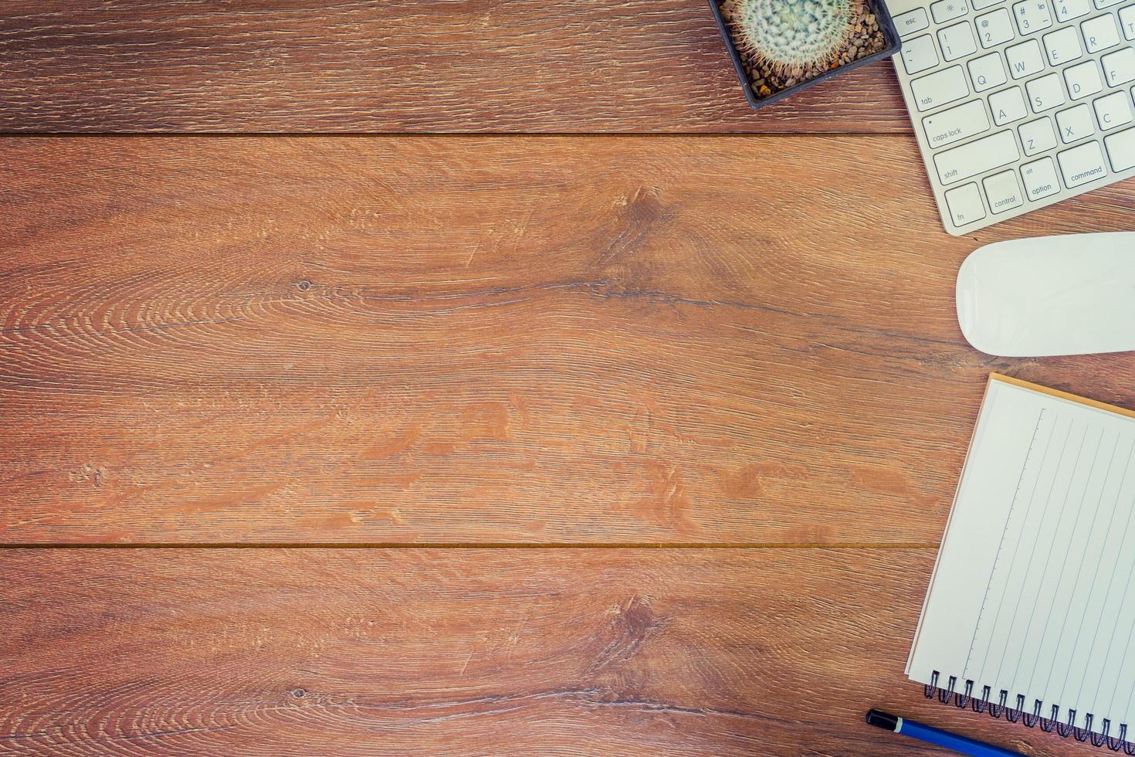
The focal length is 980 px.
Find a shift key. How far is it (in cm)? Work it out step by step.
Location: (976, 157)
Opposite edges: (937, 171), (1016, 143)
Span in the image = √((1016 − 937)² + (171 − 143)²) = 84 px
True span ≈ 4.0 cm
Depth = focal length × true span / span in the image = 980 × 4.0 / 84 = 46.7 cm
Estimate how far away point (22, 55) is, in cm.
47.7
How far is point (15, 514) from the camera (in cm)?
49.1
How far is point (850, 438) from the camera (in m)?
0.491
